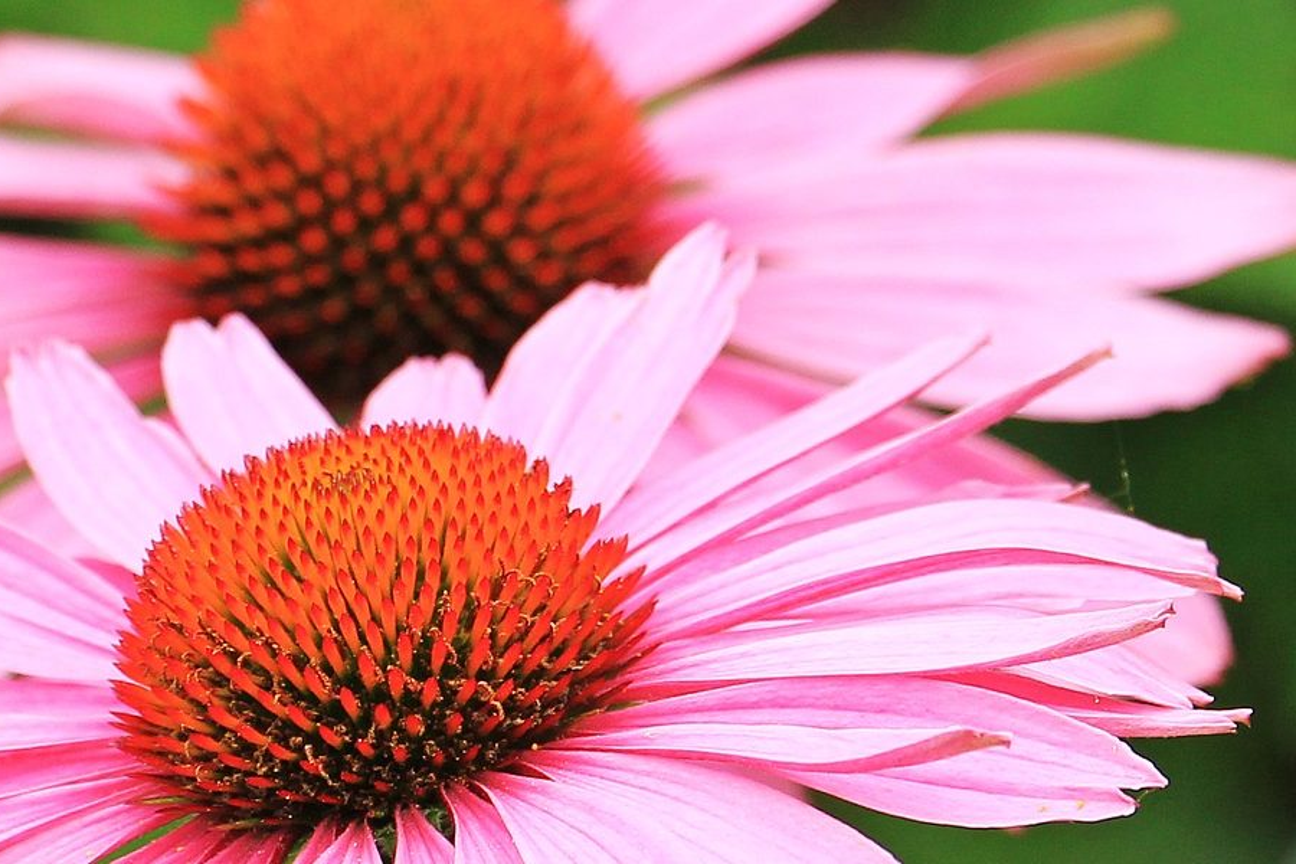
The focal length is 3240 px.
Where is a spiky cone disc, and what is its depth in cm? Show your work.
Position in the image: (369, 625)
Edge pixels: (123, 699), (624, 547)
Span in the image = √((624 - 123)² + (699 - 547)²) = 524 px
True span ≈ 2.9 cm
Distance = focal length × true span / span in the image = 3240 × 2.9 / 524 = 17.9 cm
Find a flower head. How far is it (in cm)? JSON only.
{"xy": [465, 618], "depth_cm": 17.9}
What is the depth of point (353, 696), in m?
0.175
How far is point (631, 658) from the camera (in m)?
0.179
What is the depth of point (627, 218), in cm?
25.4
